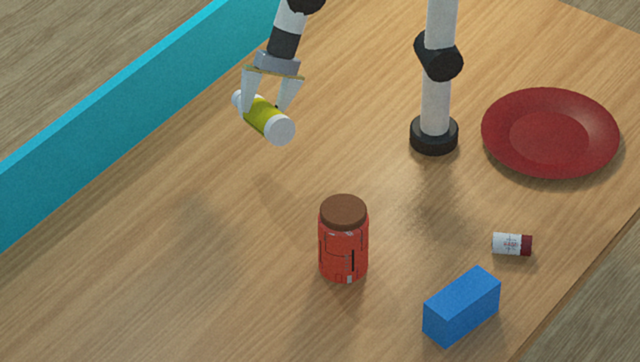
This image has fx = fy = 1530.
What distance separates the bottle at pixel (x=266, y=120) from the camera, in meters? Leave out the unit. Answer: 2.38
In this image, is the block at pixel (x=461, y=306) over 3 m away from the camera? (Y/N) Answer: N
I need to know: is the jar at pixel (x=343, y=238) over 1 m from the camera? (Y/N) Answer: Y
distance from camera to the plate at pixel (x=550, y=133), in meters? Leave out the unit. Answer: 2.60
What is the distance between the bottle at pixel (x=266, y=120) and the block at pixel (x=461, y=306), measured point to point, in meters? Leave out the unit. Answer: 0.43
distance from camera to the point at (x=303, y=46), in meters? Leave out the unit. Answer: 2.79
